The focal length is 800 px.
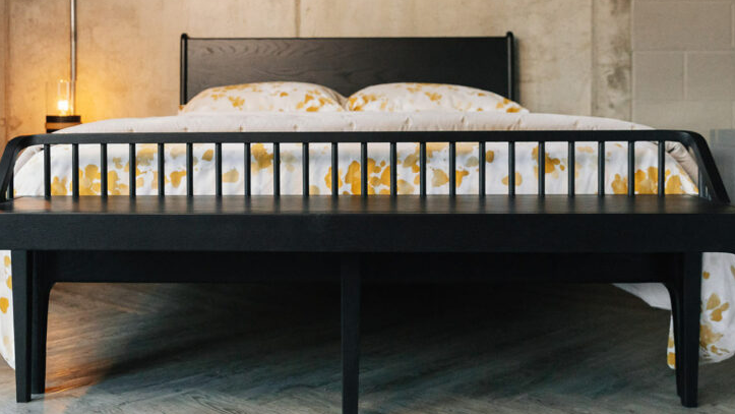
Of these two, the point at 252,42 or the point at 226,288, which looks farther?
the point at 252,42

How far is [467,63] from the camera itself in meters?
4.40

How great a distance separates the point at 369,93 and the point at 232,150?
1.89 m

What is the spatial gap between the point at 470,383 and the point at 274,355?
60 cm

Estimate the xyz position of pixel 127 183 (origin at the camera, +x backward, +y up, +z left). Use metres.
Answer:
(-2.16, 0.06, 0.65)

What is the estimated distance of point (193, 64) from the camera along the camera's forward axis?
4.40m

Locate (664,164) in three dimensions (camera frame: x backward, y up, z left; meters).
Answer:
(-2.08, 0.11, -0.75)

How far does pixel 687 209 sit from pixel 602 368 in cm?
80

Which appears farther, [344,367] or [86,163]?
[86,163]

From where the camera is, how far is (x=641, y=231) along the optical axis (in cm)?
160

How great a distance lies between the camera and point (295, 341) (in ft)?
8.39

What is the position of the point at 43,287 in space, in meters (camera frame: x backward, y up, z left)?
(-2.00, -0.20, 0.82)

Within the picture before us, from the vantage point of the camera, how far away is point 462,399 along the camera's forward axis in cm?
206

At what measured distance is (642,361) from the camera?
240 centimetres

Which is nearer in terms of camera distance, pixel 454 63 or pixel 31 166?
pixel 31 166

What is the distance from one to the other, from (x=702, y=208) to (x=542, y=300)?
4.98 feet

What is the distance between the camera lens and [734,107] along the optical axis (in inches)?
177

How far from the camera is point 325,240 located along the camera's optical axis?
160 cm

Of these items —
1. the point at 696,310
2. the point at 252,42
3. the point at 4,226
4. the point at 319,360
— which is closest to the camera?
the point at 4,226

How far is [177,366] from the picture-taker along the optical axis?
230 centimetres

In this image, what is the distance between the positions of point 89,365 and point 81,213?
89 centimetres

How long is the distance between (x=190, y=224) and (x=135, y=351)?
1.03 meters

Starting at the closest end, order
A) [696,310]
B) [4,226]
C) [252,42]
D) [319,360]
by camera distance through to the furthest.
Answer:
[4,226]
[696,310]
[319,360]
[252,42]
